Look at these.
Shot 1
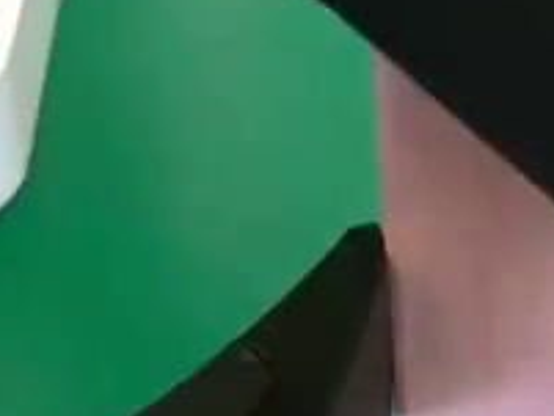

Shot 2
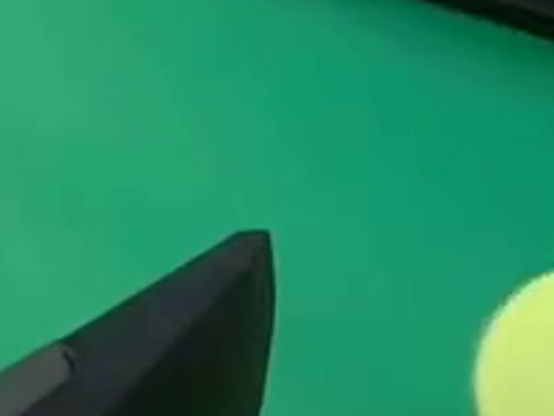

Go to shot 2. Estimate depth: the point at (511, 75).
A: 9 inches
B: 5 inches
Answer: A
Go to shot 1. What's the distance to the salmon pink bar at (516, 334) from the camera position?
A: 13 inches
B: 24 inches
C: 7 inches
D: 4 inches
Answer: D
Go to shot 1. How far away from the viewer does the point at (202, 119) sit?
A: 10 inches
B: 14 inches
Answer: B
